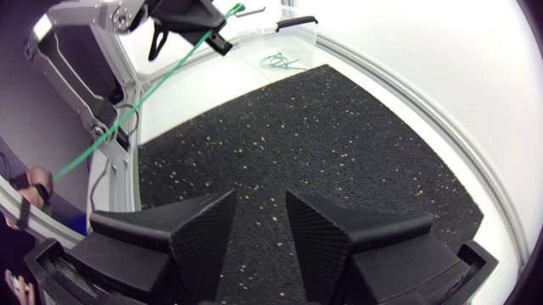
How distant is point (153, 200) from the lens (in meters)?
0.329

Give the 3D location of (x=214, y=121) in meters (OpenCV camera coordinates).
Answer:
(-0.115, -0.050, 0.439)

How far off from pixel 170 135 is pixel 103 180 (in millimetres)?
255

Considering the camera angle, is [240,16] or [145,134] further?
[240,16]

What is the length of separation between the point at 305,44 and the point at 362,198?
0.441 metres

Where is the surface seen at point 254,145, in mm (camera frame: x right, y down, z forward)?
(-18, 4, 378)

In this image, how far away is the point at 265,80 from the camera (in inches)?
21.05

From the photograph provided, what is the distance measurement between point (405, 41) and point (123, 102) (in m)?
0.919

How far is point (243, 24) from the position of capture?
1.835ft

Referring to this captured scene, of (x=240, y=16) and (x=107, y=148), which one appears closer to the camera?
(x=107, y=148)

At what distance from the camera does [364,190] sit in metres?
0.282

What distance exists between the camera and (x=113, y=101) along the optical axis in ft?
2.174

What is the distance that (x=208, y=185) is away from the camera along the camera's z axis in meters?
0.336

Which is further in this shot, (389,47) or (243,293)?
(389,47)

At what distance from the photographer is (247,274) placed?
231mm

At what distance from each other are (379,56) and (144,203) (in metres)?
0.714

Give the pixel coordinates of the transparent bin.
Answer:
(299, 31)

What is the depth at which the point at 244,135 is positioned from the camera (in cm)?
39.8
